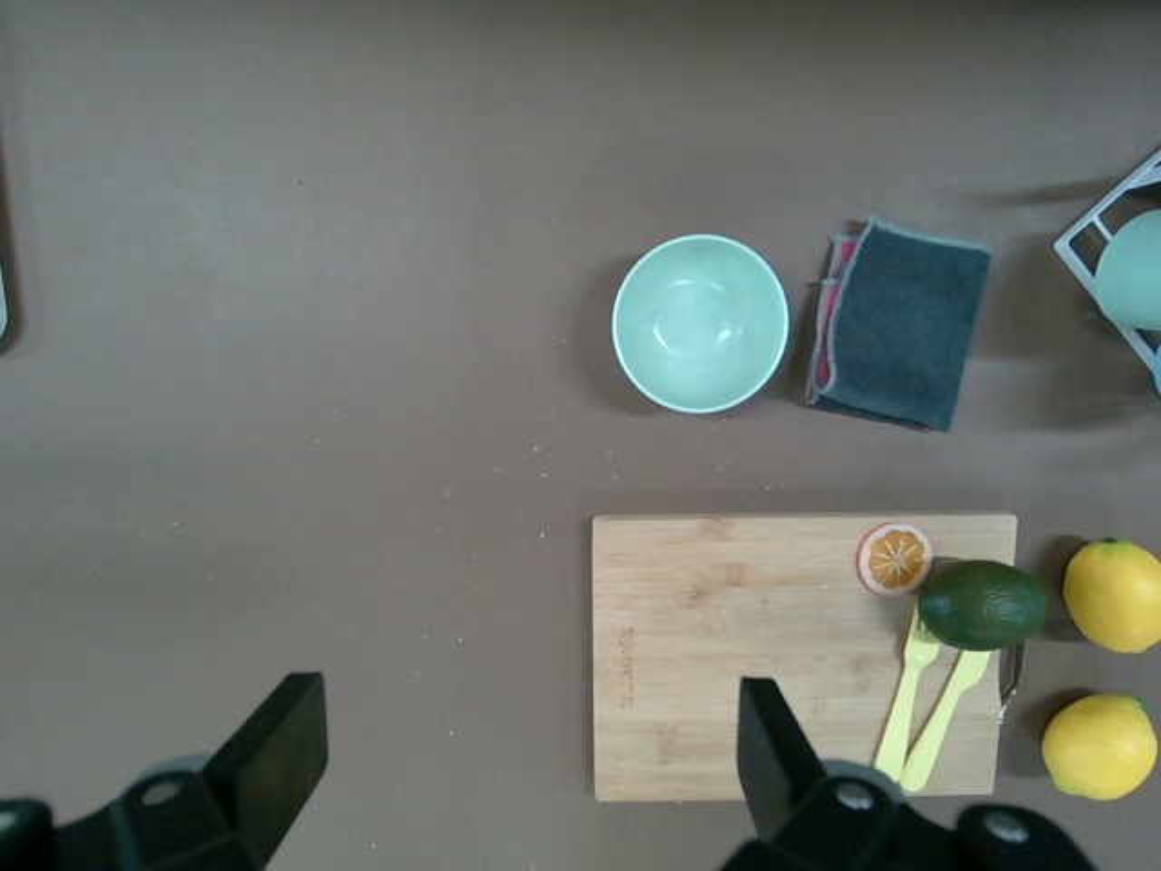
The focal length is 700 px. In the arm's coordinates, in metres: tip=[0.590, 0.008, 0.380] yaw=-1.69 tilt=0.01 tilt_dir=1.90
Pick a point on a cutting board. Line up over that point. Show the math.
Cutting board: pixel (702, 599)
Where the gripper would land: (569, 457)
Error right in the image ≈ 0.102 m
Error up in the image ≈ -0.112 m
Image right, in the arm's axes = (cos(yaw), sin(yaw)) = (cos(-1.69), sin(-1.69)) = (-0.119, -0.993)
Image up, in the arm's axes = (-sin(yaw), cos(yaw)) = (0.993, -0.119)
Move = error right × image right + error up × image up = 0.102 × (-0.119, -0.993) + (-0.112) × (0.993, -0.119) = (-0.123, -0.088) m
New position = tip + move = (0.590, 0.008) + (-0.123, -0.088) = (0.467, -0.080) m
Length of the move = √((-0.123)² + (-0.088)²) = 0.151 m
Lined up before moving (within 0.02 m)? 0.151 ≥ 0.02, so no
